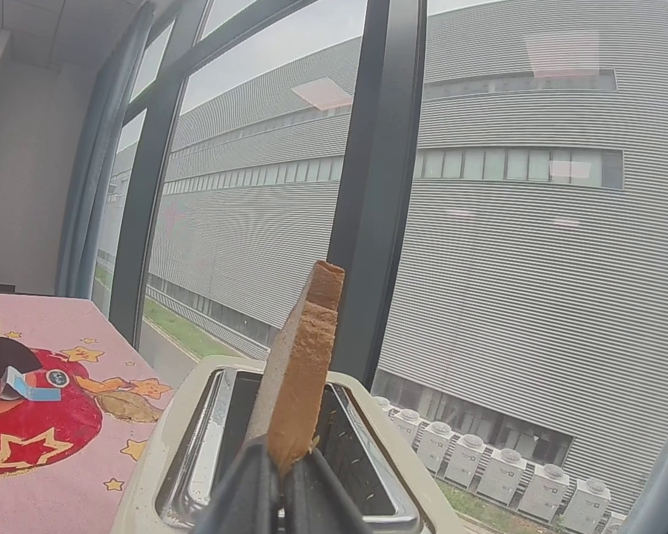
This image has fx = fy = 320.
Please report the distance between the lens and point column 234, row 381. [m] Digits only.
0.195
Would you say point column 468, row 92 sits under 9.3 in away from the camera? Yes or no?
no
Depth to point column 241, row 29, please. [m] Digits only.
1.117
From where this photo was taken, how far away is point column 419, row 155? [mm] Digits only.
569
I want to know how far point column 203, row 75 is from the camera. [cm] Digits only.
131.6
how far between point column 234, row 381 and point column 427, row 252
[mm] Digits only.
432
